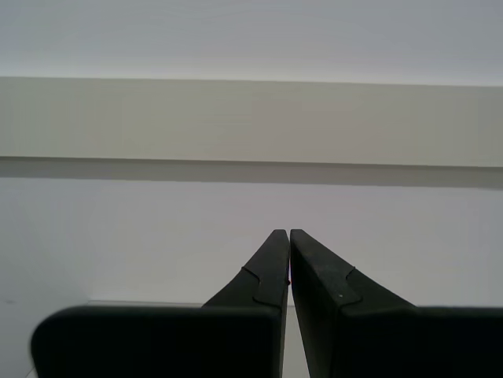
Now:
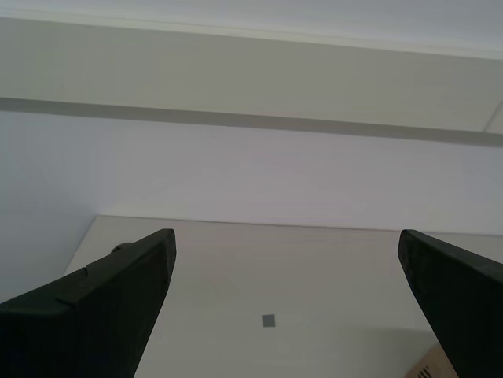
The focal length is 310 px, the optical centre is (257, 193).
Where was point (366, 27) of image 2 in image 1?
[371, 70]
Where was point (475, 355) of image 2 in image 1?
on the gripper
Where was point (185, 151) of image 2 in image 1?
[190, 209]
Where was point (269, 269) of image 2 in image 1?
[291, 354]
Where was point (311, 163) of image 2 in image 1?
[331, 220]
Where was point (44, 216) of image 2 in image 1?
[24, 296]
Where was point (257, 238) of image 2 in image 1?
hidden
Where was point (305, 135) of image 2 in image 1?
[321, 186]
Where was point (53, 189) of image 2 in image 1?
[41, 260]
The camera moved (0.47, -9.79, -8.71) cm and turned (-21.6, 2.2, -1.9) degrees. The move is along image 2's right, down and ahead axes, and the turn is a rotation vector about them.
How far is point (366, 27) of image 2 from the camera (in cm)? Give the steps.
In image 1: (371, 70)
Lens distortion: small
With the camera's turn undone = (371, 70) rotated by (21.6, -2.2, 1.9) degrees = (393, -89)
Disparity in y = -89 - 27 = -116 px
Pixels from centre = -89 - 193 = -282 px
Depth = (focal length * move down - pixels from centre * move ahead) / disparity = (310 * (-9.79) - (-282) * (-8.71)) / (-116) = (-3034.9 - 2456.22) / (-116) = -5491.12 / (-116) = 47.3 cm
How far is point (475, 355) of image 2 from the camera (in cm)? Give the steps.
In image 1: it moves with the camera, so can't triangulate
Depth ~ 7.4 cm
